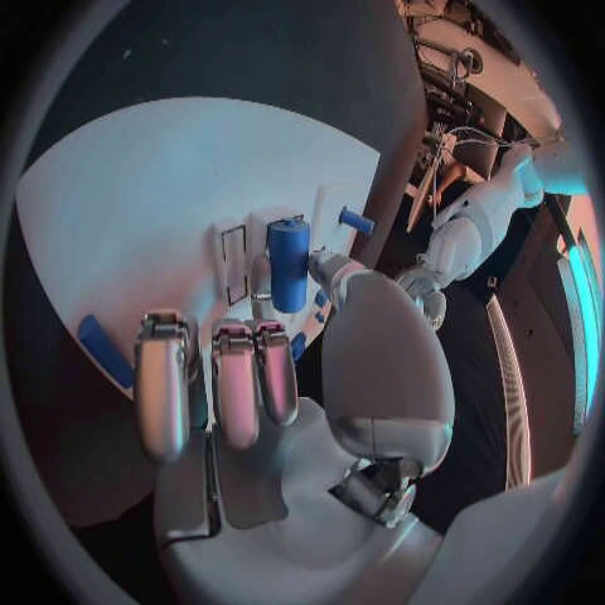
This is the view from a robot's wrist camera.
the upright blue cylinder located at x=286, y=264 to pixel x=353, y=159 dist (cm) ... 16
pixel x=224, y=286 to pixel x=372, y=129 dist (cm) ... 25
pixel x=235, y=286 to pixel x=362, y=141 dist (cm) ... 22
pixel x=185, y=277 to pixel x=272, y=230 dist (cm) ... 7
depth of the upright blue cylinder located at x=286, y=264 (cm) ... 12
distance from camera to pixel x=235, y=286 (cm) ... 13
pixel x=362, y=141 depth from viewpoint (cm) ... 18
